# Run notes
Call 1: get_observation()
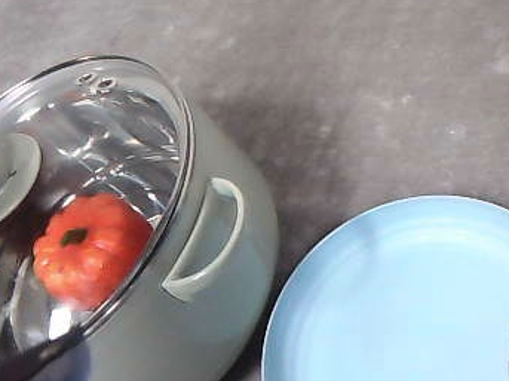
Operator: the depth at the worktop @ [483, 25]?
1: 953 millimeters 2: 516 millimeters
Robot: 2
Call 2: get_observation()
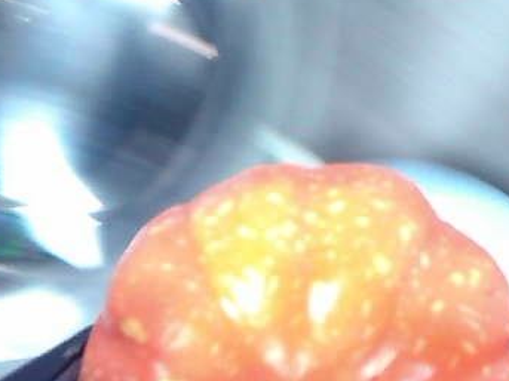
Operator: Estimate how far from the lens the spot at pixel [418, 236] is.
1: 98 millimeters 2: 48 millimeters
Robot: 1
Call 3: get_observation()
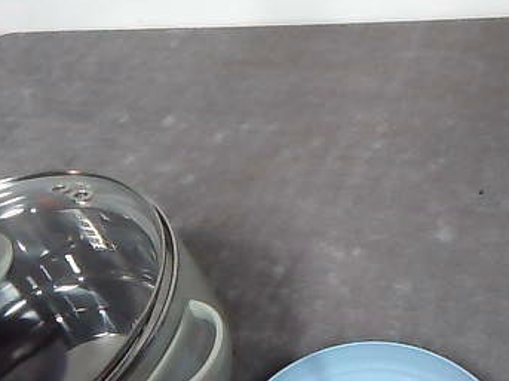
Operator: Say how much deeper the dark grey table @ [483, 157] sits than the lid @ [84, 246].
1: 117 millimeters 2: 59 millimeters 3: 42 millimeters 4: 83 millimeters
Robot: 4
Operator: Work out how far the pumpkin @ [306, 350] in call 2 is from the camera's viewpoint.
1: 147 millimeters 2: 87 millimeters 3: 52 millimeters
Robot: 2
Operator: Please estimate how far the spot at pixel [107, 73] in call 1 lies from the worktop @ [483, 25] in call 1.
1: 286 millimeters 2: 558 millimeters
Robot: 1
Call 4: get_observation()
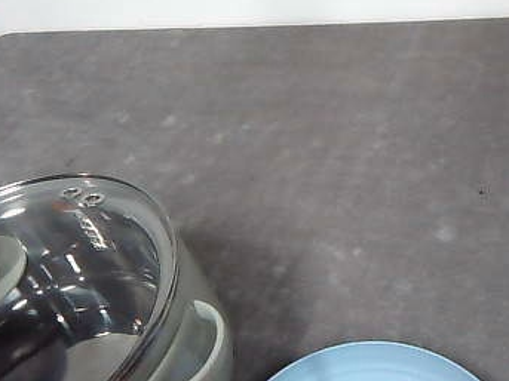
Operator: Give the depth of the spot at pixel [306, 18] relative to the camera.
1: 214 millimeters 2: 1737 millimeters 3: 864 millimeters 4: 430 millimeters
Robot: 3
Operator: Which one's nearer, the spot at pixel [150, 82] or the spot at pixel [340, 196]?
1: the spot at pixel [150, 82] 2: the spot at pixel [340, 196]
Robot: 2
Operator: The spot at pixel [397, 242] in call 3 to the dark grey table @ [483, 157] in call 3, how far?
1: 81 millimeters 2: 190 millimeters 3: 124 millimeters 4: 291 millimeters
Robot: 3
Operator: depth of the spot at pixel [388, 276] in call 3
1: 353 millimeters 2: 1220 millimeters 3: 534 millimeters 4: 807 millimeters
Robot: 3
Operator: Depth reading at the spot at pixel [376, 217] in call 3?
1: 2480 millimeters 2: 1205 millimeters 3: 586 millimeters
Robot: 3
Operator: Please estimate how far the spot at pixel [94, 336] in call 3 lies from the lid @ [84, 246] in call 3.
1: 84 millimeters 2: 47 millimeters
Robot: 1
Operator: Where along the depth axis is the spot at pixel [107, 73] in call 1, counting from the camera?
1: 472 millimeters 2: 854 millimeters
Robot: 1
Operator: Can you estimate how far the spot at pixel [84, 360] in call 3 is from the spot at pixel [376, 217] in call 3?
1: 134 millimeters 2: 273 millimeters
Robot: 2
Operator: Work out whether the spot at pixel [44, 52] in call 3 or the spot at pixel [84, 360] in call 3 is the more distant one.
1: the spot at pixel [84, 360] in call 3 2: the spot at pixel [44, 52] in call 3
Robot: 2
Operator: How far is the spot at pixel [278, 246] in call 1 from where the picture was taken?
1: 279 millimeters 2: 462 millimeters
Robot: 2
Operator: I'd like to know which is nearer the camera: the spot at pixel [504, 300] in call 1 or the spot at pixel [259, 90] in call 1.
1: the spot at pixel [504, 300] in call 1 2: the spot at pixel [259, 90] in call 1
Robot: 1
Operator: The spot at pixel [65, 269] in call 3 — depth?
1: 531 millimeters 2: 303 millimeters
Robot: 1
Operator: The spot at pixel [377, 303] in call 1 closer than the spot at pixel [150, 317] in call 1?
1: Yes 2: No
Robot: 2
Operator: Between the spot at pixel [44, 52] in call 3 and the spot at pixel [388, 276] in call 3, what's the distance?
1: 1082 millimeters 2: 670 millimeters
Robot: 2
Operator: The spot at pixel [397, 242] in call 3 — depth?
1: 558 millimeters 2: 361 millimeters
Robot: 1
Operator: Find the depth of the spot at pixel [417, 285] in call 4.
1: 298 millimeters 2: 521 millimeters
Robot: 2
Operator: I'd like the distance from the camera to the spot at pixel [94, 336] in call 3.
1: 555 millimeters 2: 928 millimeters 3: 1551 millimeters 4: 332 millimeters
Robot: 1
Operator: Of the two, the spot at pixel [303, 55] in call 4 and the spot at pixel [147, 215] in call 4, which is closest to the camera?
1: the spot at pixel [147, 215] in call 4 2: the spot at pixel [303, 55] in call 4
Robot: 1
